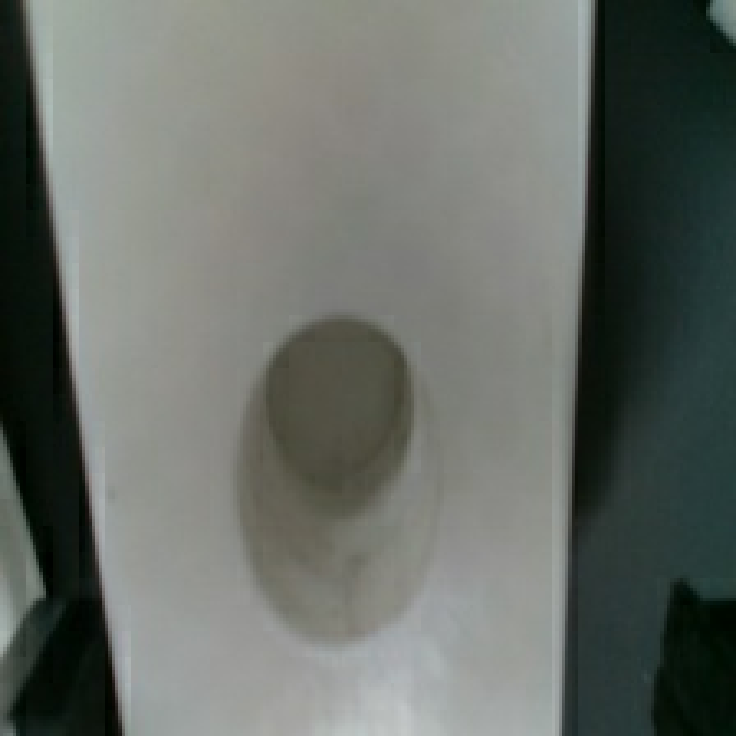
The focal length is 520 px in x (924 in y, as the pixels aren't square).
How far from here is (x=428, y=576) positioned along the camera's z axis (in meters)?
0.070

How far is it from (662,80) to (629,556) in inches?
2.03

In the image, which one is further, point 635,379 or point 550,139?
point 635,379

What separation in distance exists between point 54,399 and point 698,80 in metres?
0.115

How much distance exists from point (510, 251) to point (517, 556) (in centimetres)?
2.4

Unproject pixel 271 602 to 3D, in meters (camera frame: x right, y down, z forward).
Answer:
(-0.014, 0.018, 0.070)

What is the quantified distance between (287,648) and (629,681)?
0.078 meters

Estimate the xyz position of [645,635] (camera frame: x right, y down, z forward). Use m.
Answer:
(0.057, 0.032, 0.108)

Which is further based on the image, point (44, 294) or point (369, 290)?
point (44, 294)

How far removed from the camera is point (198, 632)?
0.069 metres

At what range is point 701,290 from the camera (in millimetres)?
96

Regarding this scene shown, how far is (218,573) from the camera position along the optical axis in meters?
0.068

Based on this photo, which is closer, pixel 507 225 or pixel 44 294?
pixel 507 225

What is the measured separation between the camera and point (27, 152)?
0.272ft

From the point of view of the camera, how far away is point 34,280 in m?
0.086

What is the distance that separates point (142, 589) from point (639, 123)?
88 millimetres

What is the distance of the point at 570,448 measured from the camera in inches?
3.90

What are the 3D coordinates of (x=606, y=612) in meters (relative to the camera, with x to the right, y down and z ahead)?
(0.048, 0.029, 0.106)

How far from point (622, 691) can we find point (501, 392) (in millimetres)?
68

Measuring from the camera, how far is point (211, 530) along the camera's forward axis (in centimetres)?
6.6

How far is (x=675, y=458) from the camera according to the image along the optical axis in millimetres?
102
